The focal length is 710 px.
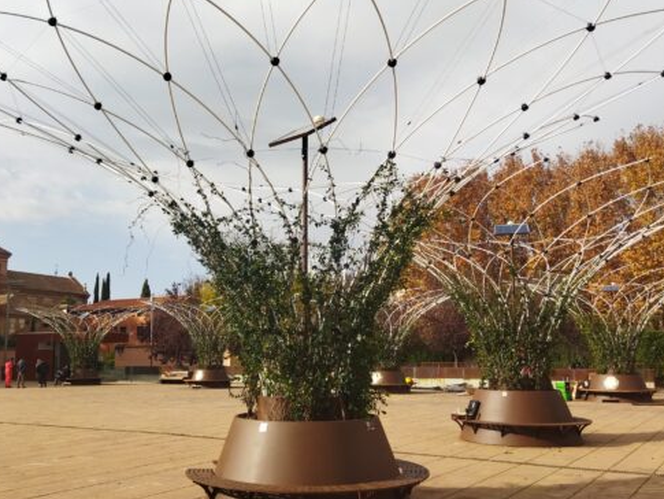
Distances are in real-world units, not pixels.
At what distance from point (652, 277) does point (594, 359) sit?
510 inches

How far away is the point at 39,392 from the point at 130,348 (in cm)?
3149

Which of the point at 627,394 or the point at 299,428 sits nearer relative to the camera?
the point at 299,428

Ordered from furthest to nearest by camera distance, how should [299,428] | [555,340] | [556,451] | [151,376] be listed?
[151,376] → [555,340] → [556,451] → [299,428]

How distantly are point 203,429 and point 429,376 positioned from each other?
25582mm

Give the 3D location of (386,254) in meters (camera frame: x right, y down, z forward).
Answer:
(0.45, 0.04, 5.92)

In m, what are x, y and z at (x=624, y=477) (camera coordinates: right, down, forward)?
(2.92, 2.28, 7.24)

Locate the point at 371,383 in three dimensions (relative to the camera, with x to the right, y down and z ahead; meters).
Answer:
(0.32, 1.08, 5.74)

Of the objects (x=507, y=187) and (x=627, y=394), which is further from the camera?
(x=507, y=187)

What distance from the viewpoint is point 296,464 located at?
4926 millimetres

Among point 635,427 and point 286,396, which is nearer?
point 286,396

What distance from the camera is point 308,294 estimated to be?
18.2 ft

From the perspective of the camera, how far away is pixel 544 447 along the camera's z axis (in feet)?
31.2

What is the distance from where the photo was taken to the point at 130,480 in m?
6.67

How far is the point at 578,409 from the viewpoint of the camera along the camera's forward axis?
16.5 m

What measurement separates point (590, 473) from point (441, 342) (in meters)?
33.1

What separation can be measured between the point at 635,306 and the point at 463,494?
2096 cm

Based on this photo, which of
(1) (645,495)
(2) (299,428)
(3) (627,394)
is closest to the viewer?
(2) (299,428)

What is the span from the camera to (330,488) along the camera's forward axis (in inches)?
184

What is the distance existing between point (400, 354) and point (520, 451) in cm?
1579

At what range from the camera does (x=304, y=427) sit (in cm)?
503

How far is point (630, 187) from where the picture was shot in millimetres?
33486

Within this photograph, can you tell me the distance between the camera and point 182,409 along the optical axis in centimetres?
1597
